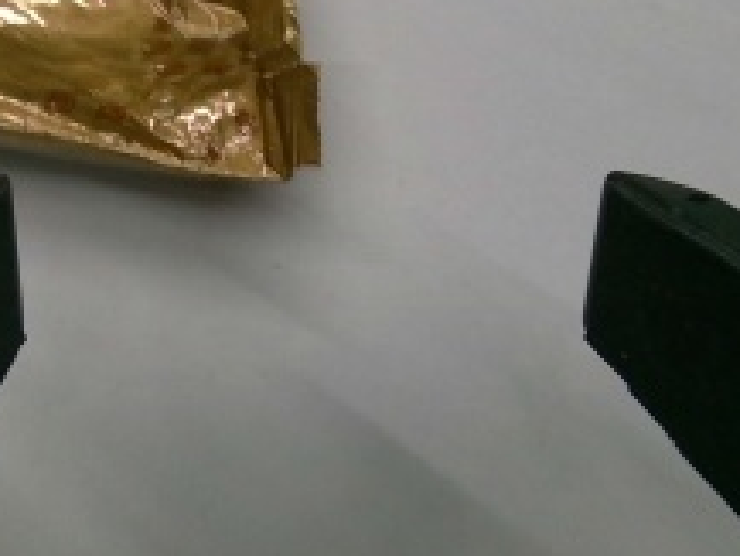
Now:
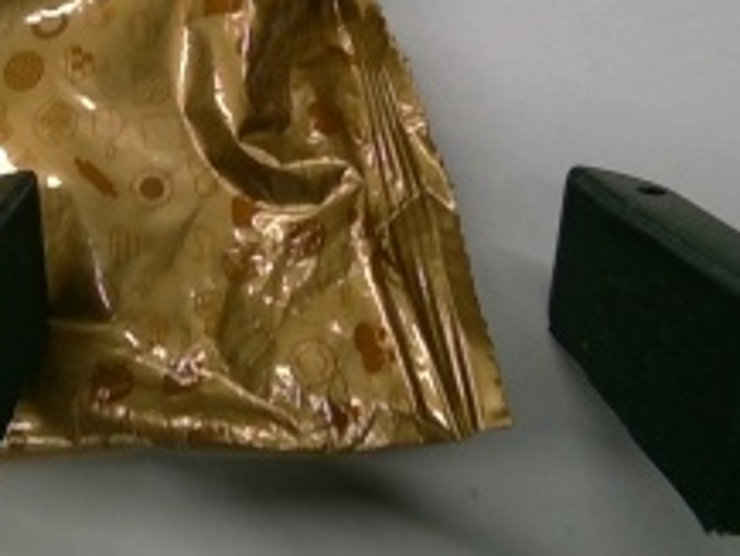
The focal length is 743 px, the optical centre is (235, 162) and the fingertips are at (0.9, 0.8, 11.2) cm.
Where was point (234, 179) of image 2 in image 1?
[164, 4]
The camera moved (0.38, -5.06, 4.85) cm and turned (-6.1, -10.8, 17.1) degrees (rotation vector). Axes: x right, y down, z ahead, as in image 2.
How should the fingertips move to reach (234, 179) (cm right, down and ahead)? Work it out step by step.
Match in image 1: (164, 4)
Lens distortion: small
Without the rotation = (164, 4) rotated by (6.1, 10.8, -17.1) degrees = (246, -71)
Parallax in y = -71 - 179 = -250 px
Pixels from centre = -71 - 162 = -233 px
Depth = (focal length · move down - pixels from centre · move ahead) / parallax = (743 · (-5.06) - (-233) · 4.85) / (-250) = (-3759.58 - (-1130.05)) / (-250) = -2629.53 / (-250) = 10.5 cm
Right of the camera = (x - centre x) · depth / focal length = (234 - 235) · 10.5 / 743 = 0.0 cm
Down from the camera = (y - centre y) · depth / focal length = (179 - 162) · 10.5 / 743 = 0.2 cm
From the fingertips = (right, down, depth) - fingertips = (0.0, 0.2, 10.5) - (0.9, 0.8, 11.2) = (-0.9, -0.6, -0.7) cm
Between the fingers? yes
